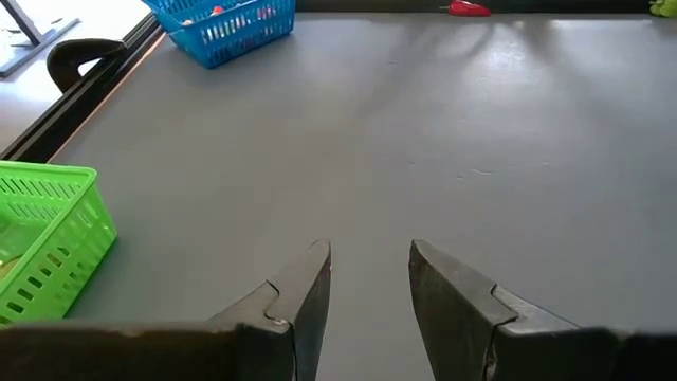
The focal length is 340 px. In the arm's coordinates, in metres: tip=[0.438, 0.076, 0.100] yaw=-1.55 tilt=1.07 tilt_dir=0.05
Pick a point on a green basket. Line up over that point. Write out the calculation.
Green basket: at (41, 249)
Where the gripper would land: (372, 355)
Error right in the picture ≈ -0.174 m
Error up in the picture ≈ 0.040 m
Picture right, in the arm's axes = (cos(yaw), sin(yaw)) = (cos(-1.55), sin(-1.55)) = (0.021, -1.000)
Picture up, in the arm's axes = (-sin(yaw), cos(yaw)) = (1.000, 0.021)
Move = error right × picture right + error up × picture up = -0.174 × (0.021, -1.000) + 0.040 × (1.000, 0.021) = (0.036, 0.175) m
Target = tip + move = (0.438, 0.076) + (0.036, 0.175) = (0.474, 0.251) m
Distance to move = √(0.036² + 0.175²) = 0.179 m
Already lined up (within 0.02 m)? 0.179 ≥ 0.02, so no
